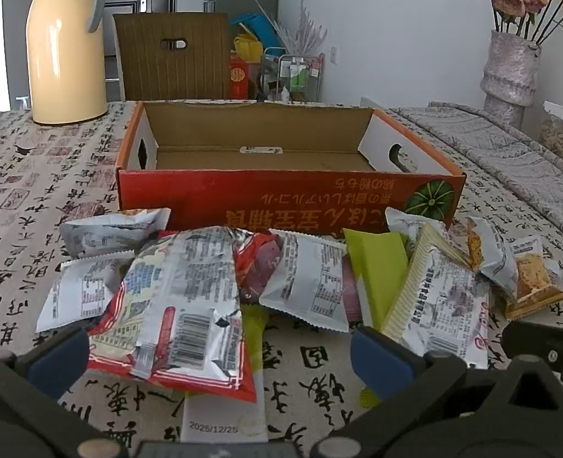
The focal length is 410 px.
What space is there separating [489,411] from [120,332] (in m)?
0.178

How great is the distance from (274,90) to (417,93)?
115.3 centimetres

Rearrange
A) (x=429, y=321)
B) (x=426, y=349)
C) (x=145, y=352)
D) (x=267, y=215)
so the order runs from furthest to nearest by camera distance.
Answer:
(x=267, y=215) → (x=429, y=321) → (x=426, y=349) → (x=145, y=352)

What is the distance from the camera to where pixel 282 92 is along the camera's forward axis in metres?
2.272

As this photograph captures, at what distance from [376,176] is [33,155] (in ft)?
1.470

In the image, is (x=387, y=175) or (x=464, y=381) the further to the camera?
(x=387, y=175)

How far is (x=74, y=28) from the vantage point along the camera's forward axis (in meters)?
0.542

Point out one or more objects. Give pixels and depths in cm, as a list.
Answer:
- yellow thermos jug [64, 43]: 54.6 cm
- empty red cardboard box [284, 192]: 34.1 cm

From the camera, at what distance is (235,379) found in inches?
7.32

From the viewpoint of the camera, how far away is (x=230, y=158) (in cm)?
52.8

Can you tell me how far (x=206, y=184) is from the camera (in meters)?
0.322

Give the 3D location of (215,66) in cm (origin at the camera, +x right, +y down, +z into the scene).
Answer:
(-21.5, -55.5, 131.1)

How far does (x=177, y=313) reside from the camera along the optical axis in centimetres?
19.7

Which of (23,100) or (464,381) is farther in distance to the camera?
(23,100)

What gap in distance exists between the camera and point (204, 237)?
0.249 meters

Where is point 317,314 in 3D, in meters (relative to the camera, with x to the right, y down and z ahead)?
(0.024, 0.055, 0.263)

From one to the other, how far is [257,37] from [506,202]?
264.7 cm

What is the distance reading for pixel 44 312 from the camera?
238mm
